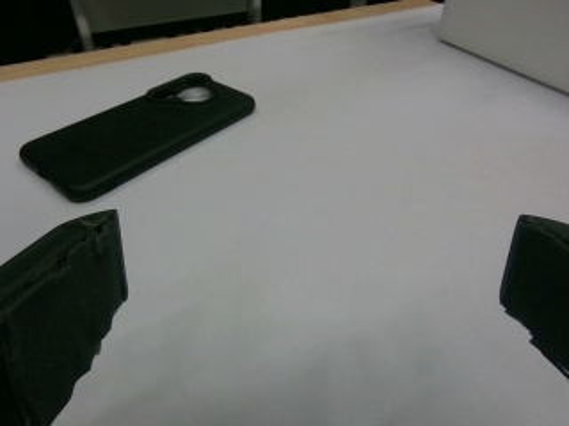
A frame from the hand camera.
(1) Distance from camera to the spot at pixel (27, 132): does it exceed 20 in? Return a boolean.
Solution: false
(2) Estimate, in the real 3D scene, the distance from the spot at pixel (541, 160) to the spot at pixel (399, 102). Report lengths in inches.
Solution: 5 in
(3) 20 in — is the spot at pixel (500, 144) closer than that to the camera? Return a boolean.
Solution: true
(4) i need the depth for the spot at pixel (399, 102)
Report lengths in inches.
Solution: 14 in
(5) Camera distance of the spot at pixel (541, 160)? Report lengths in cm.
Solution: 29 cm
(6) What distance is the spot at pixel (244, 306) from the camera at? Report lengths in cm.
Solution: 18 cm
